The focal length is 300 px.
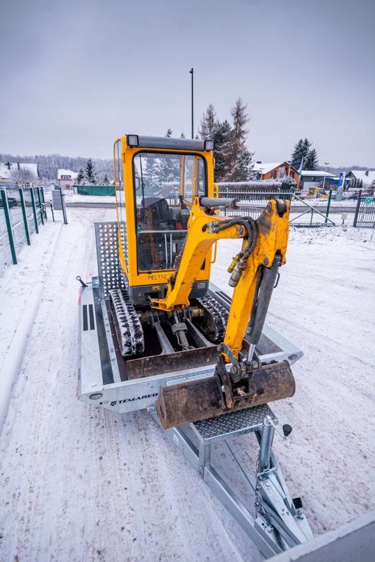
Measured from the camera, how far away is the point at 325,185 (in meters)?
59.6

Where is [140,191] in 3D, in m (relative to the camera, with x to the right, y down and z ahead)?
(-0.58, -1.12, 3.71)

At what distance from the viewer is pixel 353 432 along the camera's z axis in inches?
121

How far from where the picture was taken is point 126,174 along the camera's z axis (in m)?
3.50

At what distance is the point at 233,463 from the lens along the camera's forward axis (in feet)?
9.03

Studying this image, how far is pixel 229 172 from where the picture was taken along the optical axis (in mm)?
33844

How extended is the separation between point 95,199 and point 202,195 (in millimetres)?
33706

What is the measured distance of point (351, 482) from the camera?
103 inches

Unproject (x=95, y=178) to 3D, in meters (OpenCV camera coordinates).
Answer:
(-16.61, -18.56, 53.50)

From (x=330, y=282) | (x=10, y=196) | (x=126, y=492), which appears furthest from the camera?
(x=10, y=196)

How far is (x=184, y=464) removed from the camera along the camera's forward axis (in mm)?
2738

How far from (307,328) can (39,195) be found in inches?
544

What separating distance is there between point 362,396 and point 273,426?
6.53 ft

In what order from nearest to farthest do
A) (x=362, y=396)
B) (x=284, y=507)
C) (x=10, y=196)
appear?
1. (x=284, y=507)
2. (x=362, y=396)
3. (x=10, y=196)

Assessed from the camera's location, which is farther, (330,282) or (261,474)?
(330,282)

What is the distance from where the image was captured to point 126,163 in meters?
3.44

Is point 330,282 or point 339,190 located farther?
point 339,190

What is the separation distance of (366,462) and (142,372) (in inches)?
91.0

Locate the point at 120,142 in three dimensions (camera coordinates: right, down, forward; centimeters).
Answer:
(-82, -171, 365)

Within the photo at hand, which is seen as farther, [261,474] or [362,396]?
[362,396]

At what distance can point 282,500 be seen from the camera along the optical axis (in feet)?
6.70

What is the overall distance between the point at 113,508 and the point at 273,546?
124cm

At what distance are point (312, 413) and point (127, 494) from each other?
211 cm
